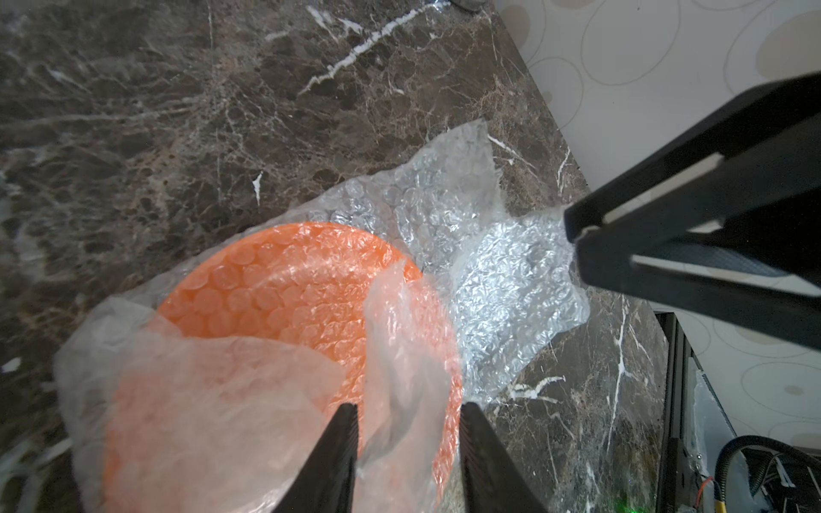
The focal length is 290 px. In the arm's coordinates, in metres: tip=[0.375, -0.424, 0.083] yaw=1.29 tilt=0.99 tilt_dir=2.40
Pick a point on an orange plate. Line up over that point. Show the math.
Orange plate: pixel (283, 287)
Going straight down, the gripper lands at: (333, 404)
Gap right in the image ≈ -0.036 m
Gap up in the image ≈ 0.046 m
Image right, in the arm's axes = (cos(yaw), sin(yaw)) = (cos(1.29), sin(1.29)) = (0.277, 0.961)
Image up, in the arm's axes = (-sin(yaw), cos(yaw)) = (-0.961, 0.277)
Move = gap right × image right + gap up × image up = -0.036 × (0.277, 0.961) + 0.046 × (-0.961, 0.277) = (-0.054, -0.022) m
Goal = tip + move = (0.375, -0.424) + (-0.054, -0.022) = (0.321, -0.446) m
Length of the move = √((-0.054)² + (-0.022)²) = 0.058 m
Lined up before moving (within 0.02 m)? 0.058 ≥ 0.02, so no
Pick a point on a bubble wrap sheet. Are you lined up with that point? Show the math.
Bubble wrap sheet: pixel (491, 260)
Going straight down, the gripper lands at: (333, 404)
Gap right in the image ≈ 0.121 m
Gap up in the image ≈ 0.095 m
Image right, in the arm's axes = (cos(yaw), sin(yaw)) = (cos(1.29), sin(1.29)) = (0.277, 0.961)
Image up, in the arm's axes = (-sin(yaw), cos(yaw)) = (-0.961, 0.277)
Move = gap right × image right + gap up × image up = 0.121 × (0.277, 0.961) + 0.095 × (-0.961, 0.277) = (-0.058, 0.143) m
Goal = tip + move = (0.375, -0.424) + (-0.058, 0.143) = (0.317, -0.281) m
Length of the move = √((-0.058)² + 0.143²) = 0.154 m
Lined up (within 0.02 m)? 0.154 ≥ 0.02, so no
